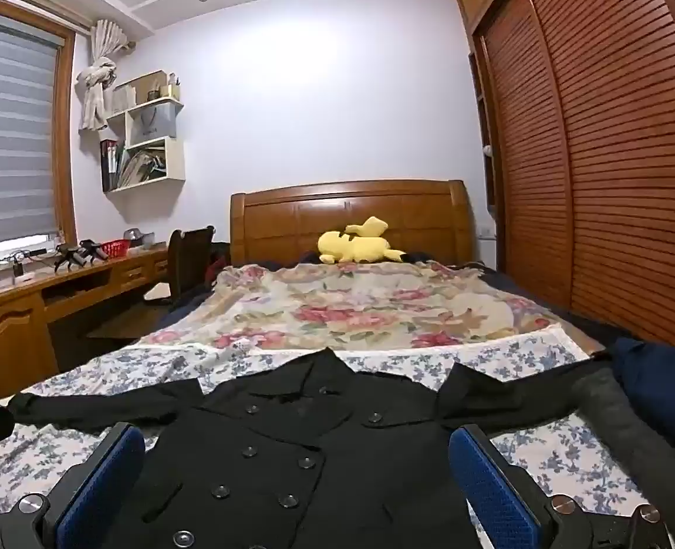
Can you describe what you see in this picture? A black double-breasted coat is spread out on a bed with floral bedding in a bedroom, with a yellow plush toy near the wooden headboard, a desk on the left and a slatted wooden wardrobe on the right.
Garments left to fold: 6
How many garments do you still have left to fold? I have 6 garments left to fold.
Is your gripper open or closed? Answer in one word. Open
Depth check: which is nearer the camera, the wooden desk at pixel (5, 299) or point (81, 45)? wooden desk at pixel (5, 299)
